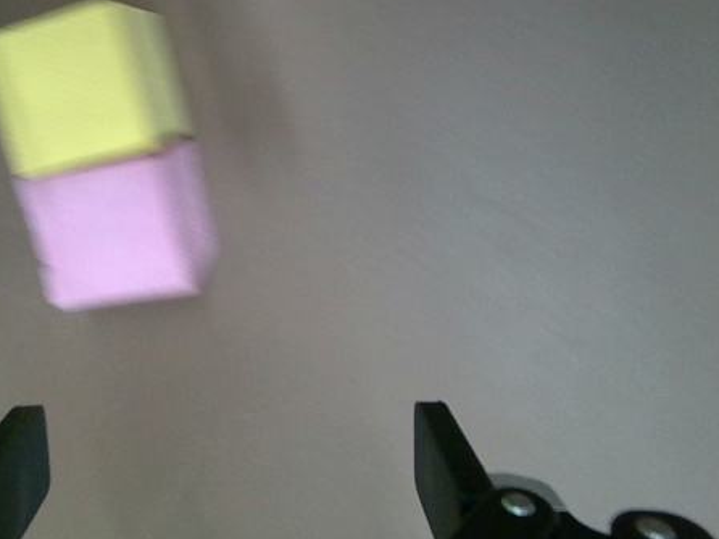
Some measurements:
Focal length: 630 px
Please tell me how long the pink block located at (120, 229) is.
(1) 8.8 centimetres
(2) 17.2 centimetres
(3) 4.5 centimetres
1
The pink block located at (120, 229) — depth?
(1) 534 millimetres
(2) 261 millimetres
2
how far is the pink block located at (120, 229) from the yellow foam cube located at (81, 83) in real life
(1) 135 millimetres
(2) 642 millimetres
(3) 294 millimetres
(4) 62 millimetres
4
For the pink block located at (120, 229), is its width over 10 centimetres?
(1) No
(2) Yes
1
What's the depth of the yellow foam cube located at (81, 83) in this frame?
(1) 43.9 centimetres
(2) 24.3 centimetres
2
